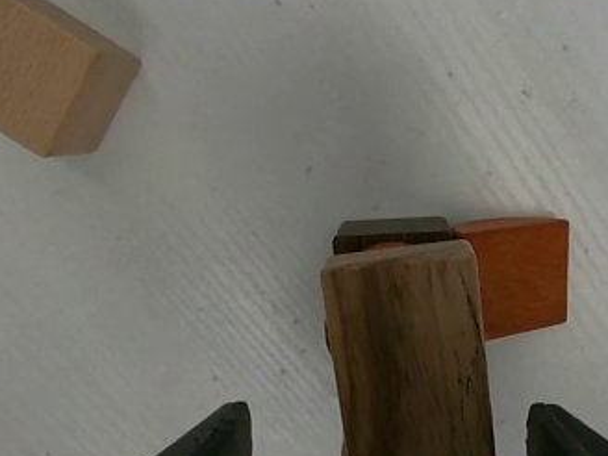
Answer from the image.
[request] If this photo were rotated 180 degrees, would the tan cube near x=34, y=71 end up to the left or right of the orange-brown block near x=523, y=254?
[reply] right
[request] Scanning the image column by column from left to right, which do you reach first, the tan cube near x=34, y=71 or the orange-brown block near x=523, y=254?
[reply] the tan cube
